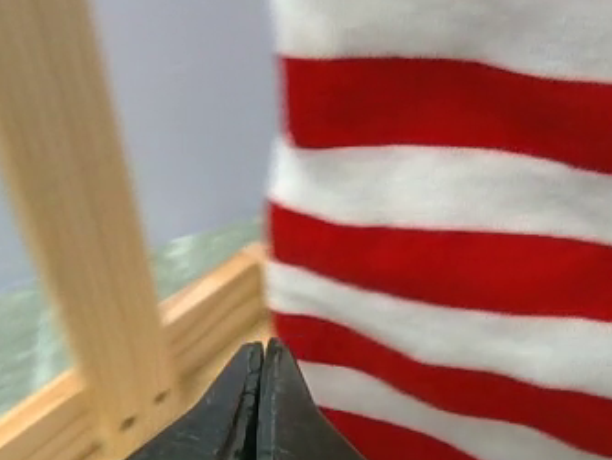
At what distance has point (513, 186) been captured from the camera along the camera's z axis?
0.420 ft

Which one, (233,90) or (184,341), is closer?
(184,341)

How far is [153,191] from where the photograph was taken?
1.624 ft

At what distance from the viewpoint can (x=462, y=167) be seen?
12.9 cm

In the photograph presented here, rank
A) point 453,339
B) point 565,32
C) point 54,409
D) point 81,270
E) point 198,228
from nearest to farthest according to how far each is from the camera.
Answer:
point 565,32 → point 453,339 → point 81,270 → point 54,409 → point 198,228

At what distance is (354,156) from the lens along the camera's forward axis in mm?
133

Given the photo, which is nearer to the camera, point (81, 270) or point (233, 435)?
point (233, 435)

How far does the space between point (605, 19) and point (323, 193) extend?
0.055 m

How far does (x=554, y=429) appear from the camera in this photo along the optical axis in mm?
141

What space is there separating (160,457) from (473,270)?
0.072m

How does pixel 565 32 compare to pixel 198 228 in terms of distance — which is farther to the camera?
pixel 198 228

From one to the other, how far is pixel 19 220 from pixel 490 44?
0.206m

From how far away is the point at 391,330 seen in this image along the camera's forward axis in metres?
0.145

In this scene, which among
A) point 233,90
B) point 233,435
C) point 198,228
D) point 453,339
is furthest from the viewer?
point 198,228

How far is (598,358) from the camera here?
0.432 ft

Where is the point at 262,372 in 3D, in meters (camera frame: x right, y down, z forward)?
(-0.008, 0.025, 0.124)

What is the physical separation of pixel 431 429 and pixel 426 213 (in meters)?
0.050

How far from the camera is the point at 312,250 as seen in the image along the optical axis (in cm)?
14.3

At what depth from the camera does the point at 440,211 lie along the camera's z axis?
13.2cm

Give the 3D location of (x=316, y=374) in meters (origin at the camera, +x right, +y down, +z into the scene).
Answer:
(0.002, 0.032, 0.158)

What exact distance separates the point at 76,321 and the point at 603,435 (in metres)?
0.228

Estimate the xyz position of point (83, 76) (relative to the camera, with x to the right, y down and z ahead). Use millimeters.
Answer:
(-79, -54, 257)
